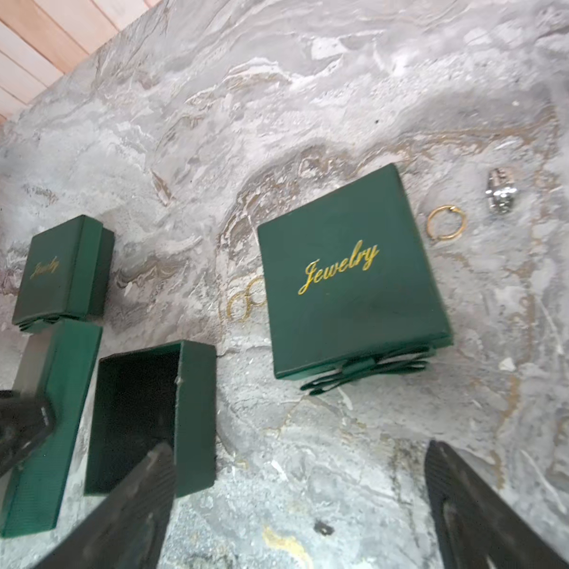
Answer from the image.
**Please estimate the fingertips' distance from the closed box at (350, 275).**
My estimate: 3.4 in.

